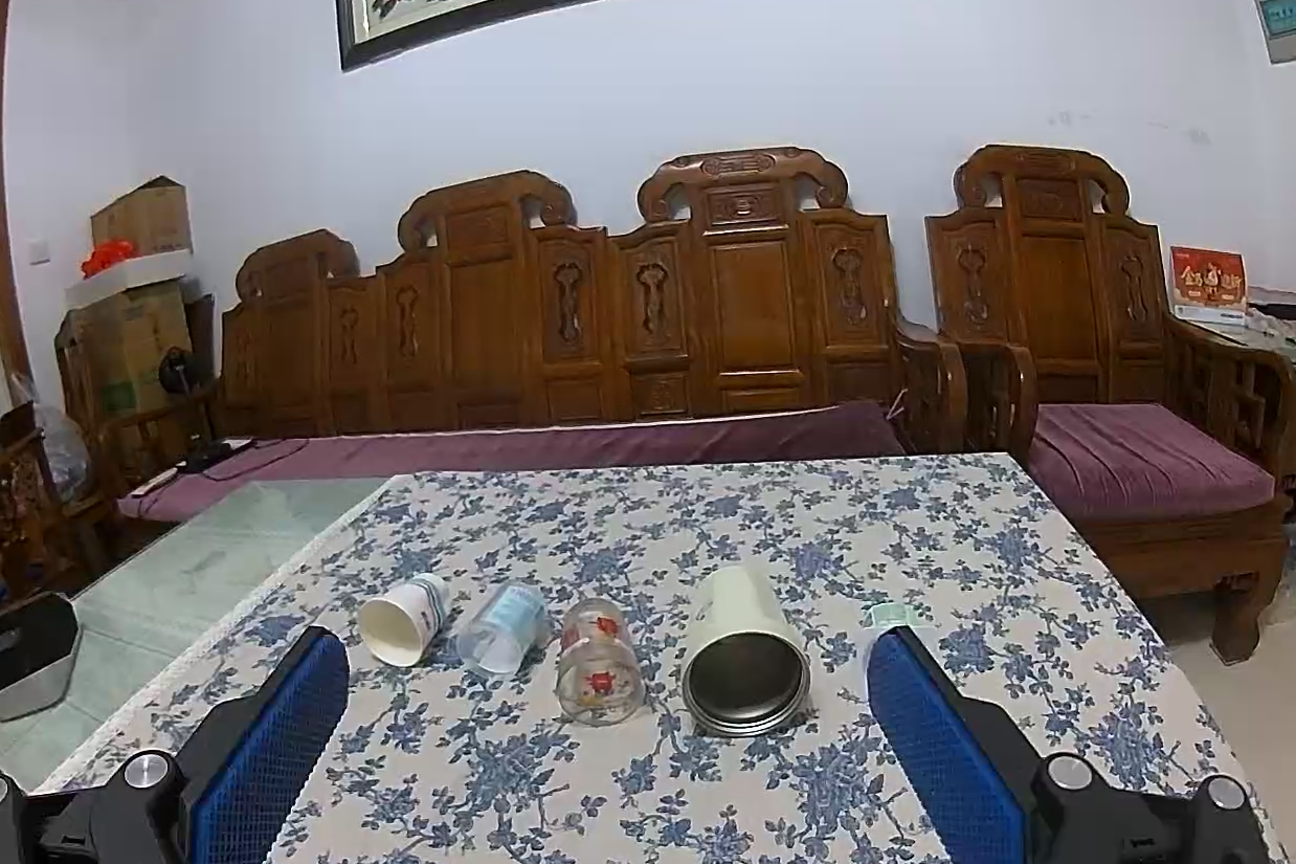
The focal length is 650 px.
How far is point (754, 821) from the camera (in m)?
0.36
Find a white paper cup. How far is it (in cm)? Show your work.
Location: (399, 621)
Edges: (390, 588), (424, 650)
Size in the image = √((424 − 390)² + (650 − 588)²) = 71 px
Real size ≈ 6.4 cm
Distance = focal length × real size / size in the image = 650 × 6.4 / 71 = 58.6 cm
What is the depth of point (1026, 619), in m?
0.48
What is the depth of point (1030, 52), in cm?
116.1
